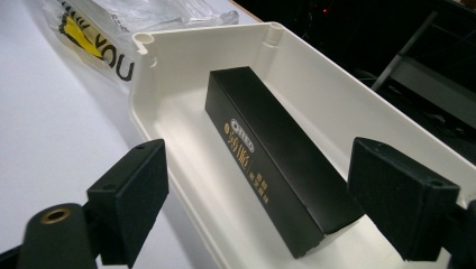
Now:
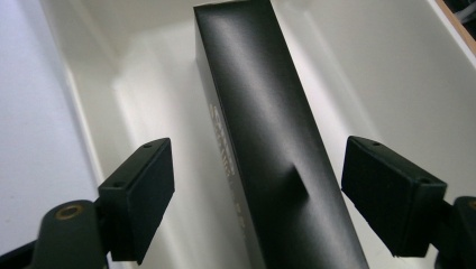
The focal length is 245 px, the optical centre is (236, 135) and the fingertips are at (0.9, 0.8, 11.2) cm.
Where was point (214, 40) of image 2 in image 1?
[228, 85]
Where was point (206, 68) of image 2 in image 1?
[220, 103]
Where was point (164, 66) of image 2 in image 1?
[185, 114]
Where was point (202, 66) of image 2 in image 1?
[213, 108]
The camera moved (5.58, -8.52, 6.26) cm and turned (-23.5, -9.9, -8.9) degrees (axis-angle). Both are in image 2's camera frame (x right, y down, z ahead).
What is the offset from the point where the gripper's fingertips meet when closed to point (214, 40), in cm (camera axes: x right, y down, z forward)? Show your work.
Match in image 1: (228, 85)
Lens distortion: small
Without the rotation = (228, 85) rotated by (23.5, 9.9, 8.9) degrees = (292, -35)
Shift in x = 292 − 214 = 78 px
Pixels from centre = 292 − 236 = 56 px
Depth = (focal length × move right − pixels from centre × move ahead) ÷ shift = (245 × 5.58 − 56 × 6.26) ÷ 78 = (1367.1 − 350.56) ÷ 78 = 1016.54 ÷ 78 = 13.0 cm
Right of the camera = (x − centre x) × depth ÷ focal length = (214 − 236) × 13.0 ÷ 245 = -1.2 cm
Down from the camera = (y − centre y) × depth ÷ focal length = (40 − 135) × 13.0 ÷ 245 = -5.0 cm
Offset = (right, down, depth) − fingertips = (-1.2, -5.0, 13.0) − (0.9, 0.8, 11.2) = (-2.1, -5.8, 1.8) cm
Between the fingers? no
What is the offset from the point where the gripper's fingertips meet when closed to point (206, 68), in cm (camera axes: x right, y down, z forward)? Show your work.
Match in image 1: (220, 103)
Lens distortion: small
Without the rotation = (220, 103) rotated by (23.5, 9.9, 8.9) degrees = (279, -11)
Shift in y = -11 − 68 = -79 px
Pixels from centre = -11 − 135 = -146 px
Depth = (focal length × move down − pixels from centre × move ahead) ÷ shift = (245 × (-8.52) − (-146) × 6.26) ÷ (-79) = (-2087.4 − (-913.96)) ÷ (-79) = -1173.44 ÷ (-79) = 14.9 cm
Right of the camera = (x − centre x) × depth ÷ focal length = (206 − 236) × 14.9 ÷ 245 = -1.8 cm
Down from the camera = (y − centre y) × depth ÷ focal length = (68 − 135) × 14.9 ÷ 245 = -4.1 cm
Offset = (right, down, depth) − fingertips = (-1.8, -4.1, 14.9) − (0.9, 0.8, 11.2) = (-2.7, -4.9, 3.7) cm
Between the fingers? no
